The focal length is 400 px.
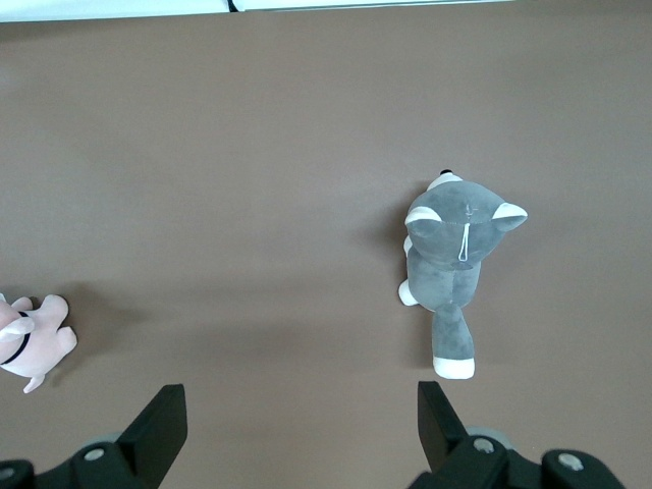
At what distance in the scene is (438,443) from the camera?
4.76 inches

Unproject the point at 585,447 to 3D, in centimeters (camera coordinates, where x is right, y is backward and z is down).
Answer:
(40.6, -61.8, 31.9)

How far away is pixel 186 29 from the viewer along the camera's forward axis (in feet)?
1.992

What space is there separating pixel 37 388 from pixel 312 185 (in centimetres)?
55.3

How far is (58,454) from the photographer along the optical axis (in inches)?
25.07

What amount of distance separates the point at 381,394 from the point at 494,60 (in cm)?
54.7

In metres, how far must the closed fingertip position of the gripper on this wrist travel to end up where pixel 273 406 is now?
0.509

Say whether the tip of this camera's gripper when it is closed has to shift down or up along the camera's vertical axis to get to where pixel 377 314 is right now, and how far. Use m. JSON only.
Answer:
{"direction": "down", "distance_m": 0.047}

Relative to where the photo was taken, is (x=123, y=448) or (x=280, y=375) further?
(x=280, y=375)

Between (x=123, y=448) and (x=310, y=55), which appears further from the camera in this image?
(x=310, y=55)

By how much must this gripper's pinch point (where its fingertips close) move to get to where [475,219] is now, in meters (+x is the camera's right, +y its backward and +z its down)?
(0.179, -0.288, -0.090)

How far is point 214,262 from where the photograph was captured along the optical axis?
619 mm

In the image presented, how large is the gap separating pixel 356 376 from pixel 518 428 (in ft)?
0.885

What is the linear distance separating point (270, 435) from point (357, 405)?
147 millimetres

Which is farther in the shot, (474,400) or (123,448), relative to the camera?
(474,400)

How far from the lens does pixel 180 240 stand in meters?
0.619

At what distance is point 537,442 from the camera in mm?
619

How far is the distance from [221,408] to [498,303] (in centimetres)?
46.9

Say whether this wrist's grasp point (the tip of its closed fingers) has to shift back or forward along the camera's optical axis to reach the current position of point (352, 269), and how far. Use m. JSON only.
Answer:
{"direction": "forward", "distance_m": 0.452}

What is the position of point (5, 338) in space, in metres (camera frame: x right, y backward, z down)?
(-0.401, -0.485, 0.115)

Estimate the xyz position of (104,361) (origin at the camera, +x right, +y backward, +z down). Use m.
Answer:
(-0.361, -0.629, 0.185)

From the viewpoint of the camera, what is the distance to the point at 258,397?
627 millimetres

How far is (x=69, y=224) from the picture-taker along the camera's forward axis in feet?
2.038

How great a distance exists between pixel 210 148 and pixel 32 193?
295 millimetres

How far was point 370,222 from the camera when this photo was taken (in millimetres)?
612
